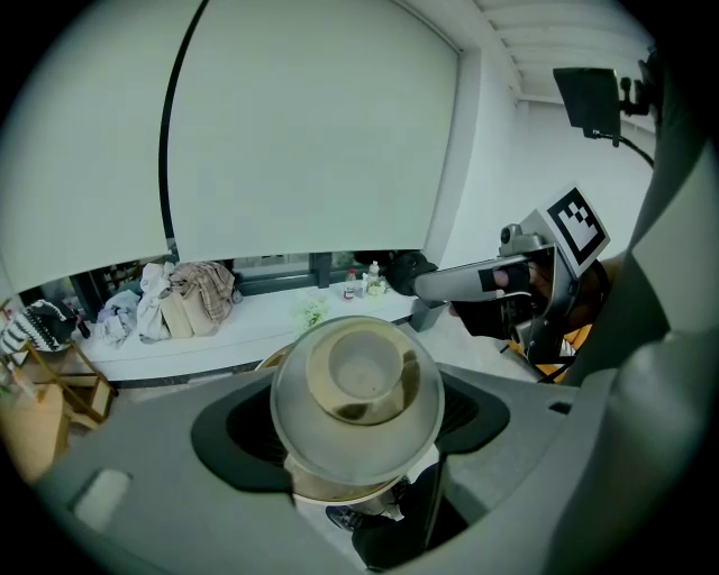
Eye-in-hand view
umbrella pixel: not found
